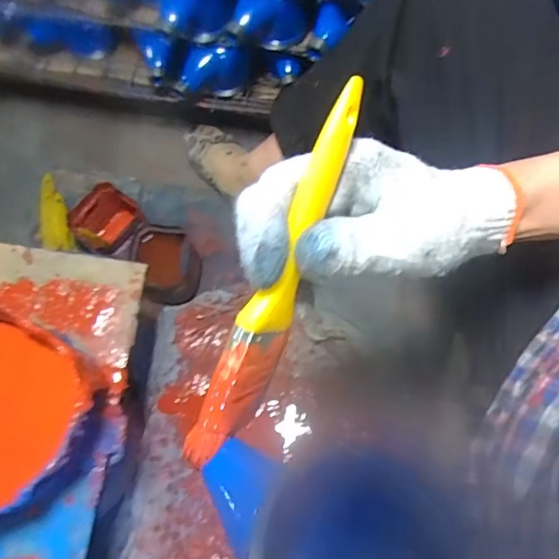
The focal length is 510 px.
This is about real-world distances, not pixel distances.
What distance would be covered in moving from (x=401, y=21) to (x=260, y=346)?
11.60 inches

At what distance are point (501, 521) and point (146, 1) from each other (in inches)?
24.67

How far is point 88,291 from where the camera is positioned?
19.46 inches

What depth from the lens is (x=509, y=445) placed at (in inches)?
12.91

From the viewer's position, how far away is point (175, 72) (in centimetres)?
67.9

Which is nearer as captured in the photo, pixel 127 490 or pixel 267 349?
pixel 267 349

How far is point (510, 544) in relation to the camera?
1.003ft

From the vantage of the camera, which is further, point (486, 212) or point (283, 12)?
point (283, 12)

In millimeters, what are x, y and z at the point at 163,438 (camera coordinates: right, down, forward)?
(-151, 208, 660)

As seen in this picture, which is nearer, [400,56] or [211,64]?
[400,56]

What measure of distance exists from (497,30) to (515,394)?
26.4cm

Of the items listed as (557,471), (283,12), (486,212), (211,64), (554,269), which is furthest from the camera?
(211,64)

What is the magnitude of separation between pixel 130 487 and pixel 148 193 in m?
0.43

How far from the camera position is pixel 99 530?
61.5cm

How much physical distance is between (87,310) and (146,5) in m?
0.37

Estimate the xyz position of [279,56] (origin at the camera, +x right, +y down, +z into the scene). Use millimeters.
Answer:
(-1, -282, 638)

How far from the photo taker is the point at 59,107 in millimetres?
853

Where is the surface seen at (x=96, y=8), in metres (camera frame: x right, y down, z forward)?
(-0.227, -0.337, 0.627)

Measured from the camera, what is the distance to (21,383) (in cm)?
41.6

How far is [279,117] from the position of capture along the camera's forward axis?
606 millimetres

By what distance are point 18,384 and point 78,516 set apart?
12.5 centimetres

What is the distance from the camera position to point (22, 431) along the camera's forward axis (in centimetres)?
41.0

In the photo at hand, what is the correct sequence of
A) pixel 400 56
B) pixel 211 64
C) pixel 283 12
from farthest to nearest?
1. pixel 211 64
2. pixel 283 12
3. pixel 400 56
